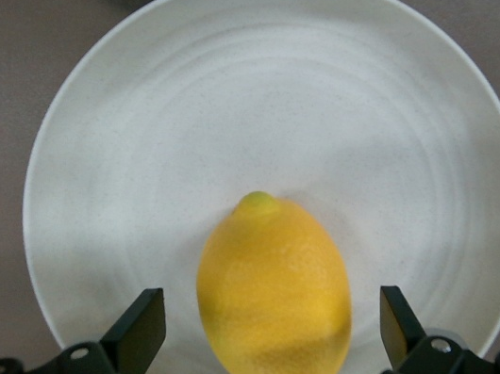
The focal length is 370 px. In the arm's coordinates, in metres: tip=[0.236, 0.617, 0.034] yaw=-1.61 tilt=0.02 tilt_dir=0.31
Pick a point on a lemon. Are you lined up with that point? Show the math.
Lemon: at (272, 284)
Going straight down, the gripper lands at: (272, 293)
Error right in the picture ≈ 0.001 m
Error up in the picture ≈ 0.011 m
Picture right, in the arm's axes = (cos(yaw), sin(yaw)) = (cos(-1.61), sin(-1.61)) = (-0.039, -0.999)
Picture up, in the arm's axes = (-sin(yaw), cos(yaw)) = (0.999, -0.039)
Move = error right × picture right + error up × picture up = 0.001 × (-0.039, -0.999) + 0.011 × (0.999, -0.039) = (0.011, -0.001) m
Goal = tip + move = (0.236, 0.617) + (0.011, -0.001) = (0.247, 0.616) m
Distance to move = √(0.011² + (-0.001)²) = 0.011 m
Lined up (within 0.02 m)? 0.011 < 0.02, so yes
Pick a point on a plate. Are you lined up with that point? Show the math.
Plate: at (297, 86)
Going straight down, the gripper lands at: (272, 293)
Error right in the picture ≈ 0.012 m
Error up in the picture ≈ 0.095 m
Picture right, in the arm's axes = (cos(yaw), sin(yaw)) = (cos(-1.61), sin(-1.61)) = (-0.039, -0.999)
Picture up, in the arm's axes = (-sin(yaw), cos(yaw)) = (0.999, -0.039)
Move = error right × picture right + error up × picture up = 0.012 × (-0.039, -0.999) + 0.095 × (0.999, -0.039) = (0.094, -0.016) m
Goal = tip + move = (0.236, 0.617) + (0.094, -0.016) = (0.330, 0.601) m
Distance to move = √(0.094² + (-0.016)²) = 0.095 m
Lined up (within 0.02 m)? 0.095 ≥ 0.02, so no
